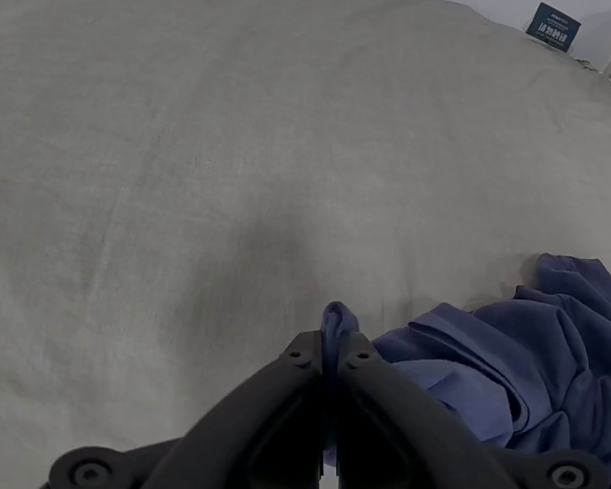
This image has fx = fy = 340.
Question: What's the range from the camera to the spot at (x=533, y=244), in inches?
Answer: In camera coordinates, the spot at (x=533, y=244) has a depth of 11.4 inches.

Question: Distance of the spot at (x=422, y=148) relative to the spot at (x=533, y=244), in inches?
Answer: The actual distance between the spot at (x=533, y=244) and the spot at (x=422, y=148) is close to 5.9 inches.

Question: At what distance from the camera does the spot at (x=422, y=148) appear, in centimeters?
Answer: The spot at (x=422, y=148) is at a depth of 32.7 centimeters.

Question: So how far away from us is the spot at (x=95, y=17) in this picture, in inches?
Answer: Relative to the camera, the spot at (x=95, y=17) sits at a depth of 14.3 inches.

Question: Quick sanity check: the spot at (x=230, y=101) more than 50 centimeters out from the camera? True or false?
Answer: False.

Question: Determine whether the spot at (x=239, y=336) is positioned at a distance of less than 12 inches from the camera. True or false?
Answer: True.

